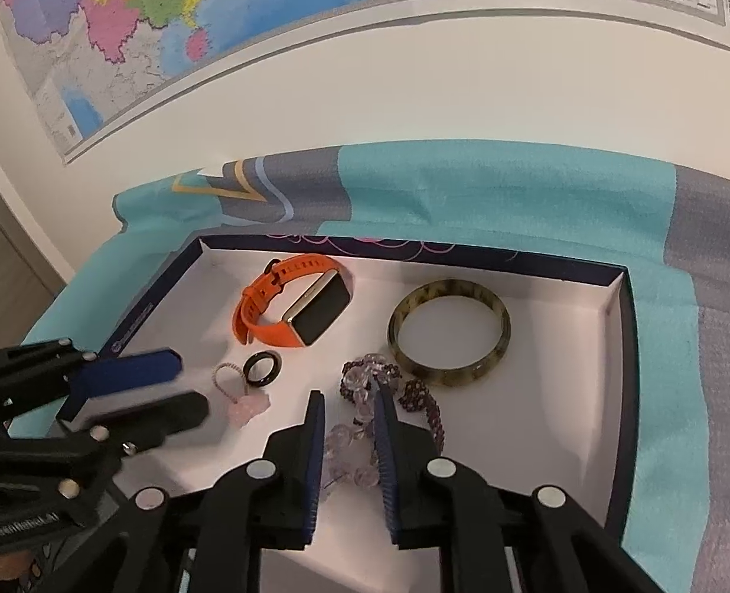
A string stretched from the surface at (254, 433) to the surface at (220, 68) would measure 30.2 cm.
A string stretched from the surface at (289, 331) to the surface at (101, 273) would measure 35.1 cm.
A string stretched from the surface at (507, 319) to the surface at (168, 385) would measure 20.3 cm.
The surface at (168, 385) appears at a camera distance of 20.3 cm.
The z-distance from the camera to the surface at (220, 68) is 26.3 cm.
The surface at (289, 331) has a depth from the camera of 18.6 cm.
